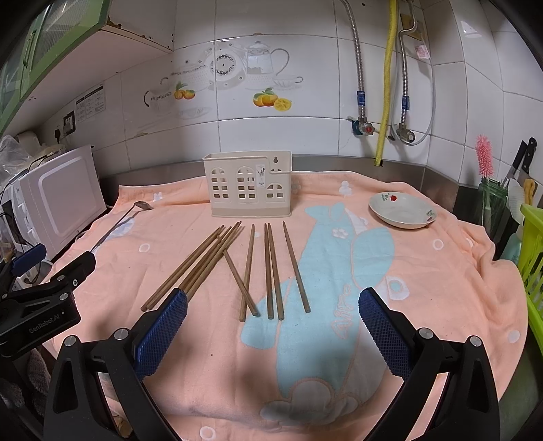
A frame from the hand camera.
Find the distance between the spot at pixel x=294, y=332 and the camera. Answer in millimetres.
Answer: 226 millimetres
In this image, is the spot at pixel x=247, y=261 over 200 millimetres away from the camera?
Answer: yep
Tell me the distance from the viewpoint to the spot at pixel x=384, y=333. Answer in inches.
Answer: 2.9 inches
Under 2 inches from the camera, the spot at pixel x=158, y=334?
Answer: nope
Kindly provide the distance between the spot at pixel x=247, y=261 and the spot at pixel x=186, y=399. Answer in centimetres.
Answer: 23.3 centimetres
